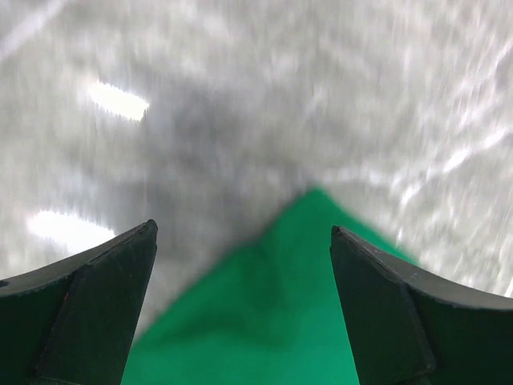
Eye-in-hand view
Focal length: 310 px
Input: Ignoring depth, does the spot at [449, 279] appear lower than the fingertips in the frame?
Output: Yes.
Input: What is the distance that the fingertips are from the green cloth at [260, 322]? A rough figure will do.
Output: Roughly 9 cm.
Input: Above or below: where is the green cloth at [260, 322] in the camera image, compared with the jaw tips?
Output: Below.
